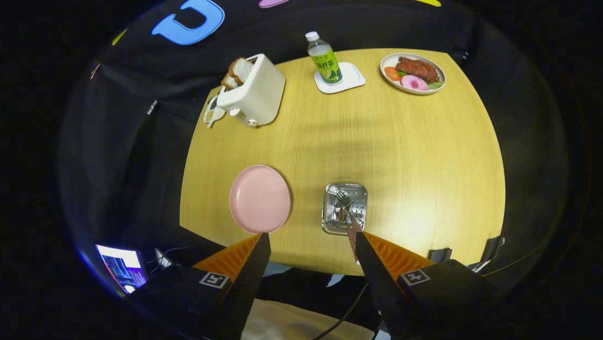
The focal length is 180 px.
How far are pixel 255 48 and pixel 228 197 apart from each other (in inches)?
25.78

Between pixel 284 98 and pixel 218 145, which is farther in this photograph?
pixel 218 145

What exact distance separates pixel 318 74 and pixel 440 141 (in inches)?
16.47

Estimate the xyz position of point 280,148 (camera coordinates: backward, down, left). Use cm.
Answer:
(-47.8, -6.8, 5.7)

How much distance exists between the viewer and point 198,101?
886 millimetres

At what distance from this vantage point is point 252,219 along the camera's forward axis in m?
0.451

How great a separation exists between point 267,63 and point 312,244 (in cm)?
57.0

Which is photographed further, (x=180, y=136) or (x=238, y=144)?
(x=180, y=136)

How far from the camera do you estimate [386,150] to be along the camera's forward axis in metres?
0.359

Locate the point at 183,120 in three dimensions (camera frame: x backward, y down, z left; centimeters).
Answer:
(-91.9, -36.7, 78.2)

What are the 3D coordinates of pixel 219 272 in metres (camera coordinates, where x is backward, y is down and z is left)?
(-0.078, 0.069, 0.050)

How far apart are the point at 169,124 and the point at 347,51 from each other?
3.521 feet

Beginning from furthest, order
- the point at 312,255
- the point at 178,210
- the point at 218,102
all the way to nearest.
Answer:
the point at 178,210 → the point at 218,102 → the point at 312,255

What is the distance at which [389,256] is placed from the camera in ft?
0.301

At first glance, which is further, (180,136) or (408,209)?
(180,136)

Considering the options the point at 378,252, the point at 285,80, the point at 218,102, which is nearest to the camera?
the point at 378,252

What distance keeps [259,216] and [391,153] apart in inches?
14.72

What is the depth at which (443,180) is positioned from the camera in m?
0.286

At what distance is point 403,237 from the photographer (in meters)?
0.295

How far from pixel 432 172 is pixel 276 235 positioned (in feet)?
1.348

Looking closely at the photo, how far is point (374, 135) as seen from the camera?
378mm

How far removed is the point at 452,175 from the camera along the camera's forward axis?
0.913 feet

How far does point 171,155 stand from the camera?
866 mm
